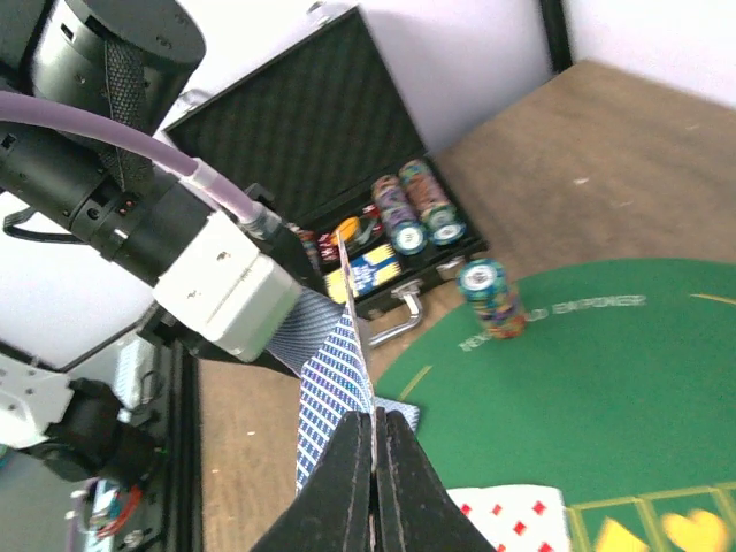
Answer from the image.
Prompt: is the spot at (x=146, y=206) nearer to camera compared to the spot at (x=89, y=77)
Response: no

Prompt: is the spot at (x=582, y=94) nearer to camera compared to the spot at (x=605, y=177)
Response: no

Prompt: is the spot at (x=352, y=21) nearer to camera compared to the spot at (x=538, y=307)
Response: no

Prompt: From where this photo was taken, how far away is the spot at (x=198, y=520)? Measure in m.
Response: 0.465 m

Prompt: Distance of the spot at (x=582, y=94) relative to the spot at (x=146, y=206)? Measure in m.
Response: 0.595 m

